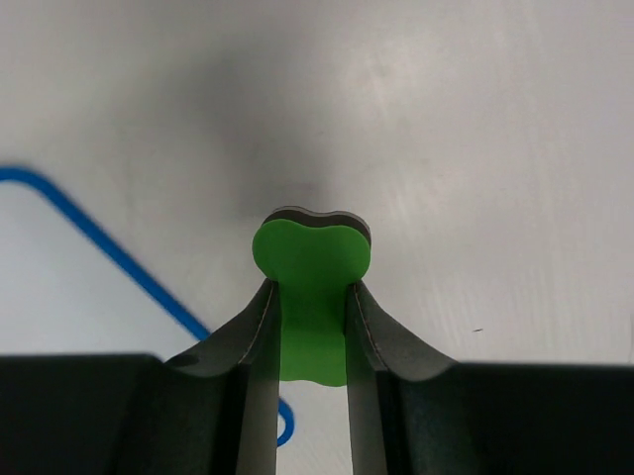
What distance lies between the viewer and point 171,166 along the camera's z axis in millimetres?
167

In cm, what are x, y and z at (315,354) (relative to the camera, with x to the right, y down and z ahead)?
(-0.1, 4.4, 15.1)

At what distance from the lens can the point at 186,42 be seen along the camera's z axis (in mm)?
147

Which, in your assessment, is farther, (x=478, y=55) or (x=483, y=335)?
(x=483, y=335)

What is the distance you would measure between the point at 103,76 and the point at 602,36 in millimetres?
200

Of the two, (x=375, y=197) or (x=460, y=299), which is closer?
(x=375, y=197)

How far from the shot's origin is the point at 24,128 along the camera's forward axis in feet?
0.513

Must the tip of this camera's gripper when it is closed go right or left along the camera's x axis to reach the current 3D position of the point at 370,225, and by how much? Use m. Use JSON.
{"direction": "right", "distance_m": 0.026}

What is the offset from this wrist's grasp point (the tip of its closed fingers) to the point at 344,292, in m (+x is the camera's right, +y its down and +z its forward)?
(0.011, 0.000, -0.009)

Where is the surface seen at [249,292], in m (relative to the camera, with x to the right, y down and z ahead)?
(-0.035, 0.025, 0.196)

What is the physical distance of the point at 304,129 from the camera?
16.3 cm

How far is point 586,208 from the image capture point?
18.7 cm

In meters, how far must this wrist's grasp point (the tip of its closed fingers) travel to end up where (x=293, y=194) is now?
0.048

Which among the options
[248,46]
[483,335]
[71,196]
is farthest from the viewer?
[483,335]

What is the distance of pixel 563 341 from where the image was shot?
223 mm

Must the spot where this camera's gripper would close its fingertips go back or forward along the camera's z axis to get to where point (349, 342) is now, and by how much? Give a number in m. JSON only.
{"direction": "back", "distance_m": 0.037}

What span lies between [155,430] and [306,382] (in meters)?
0.195

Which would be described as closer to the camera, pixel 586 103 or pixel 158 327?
pixel 586 103

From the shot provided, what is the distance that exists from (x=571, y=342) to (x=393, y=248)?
128 mm

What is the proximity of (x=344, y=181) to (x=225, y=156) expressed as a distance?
5.3cm

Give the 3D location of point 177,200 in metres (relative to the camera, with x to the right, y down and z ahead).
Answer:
(-0.063, -0.019, 0.173)

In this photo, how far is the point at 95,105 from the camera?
0.507ft

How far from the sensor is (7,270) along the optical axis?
7.19 inches

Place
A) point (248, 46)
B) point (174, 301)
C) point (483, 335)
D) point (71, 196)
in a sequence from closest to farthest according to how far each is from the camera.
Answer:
point (248, 46) → point (71, 196) → point (174, 301) → point (483, 335)

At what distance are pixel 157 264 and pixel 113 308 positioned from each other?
3.6 cm

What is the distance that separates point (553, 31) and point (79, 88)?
19.0 centimetres

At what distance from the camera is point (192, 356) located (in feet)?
0.253
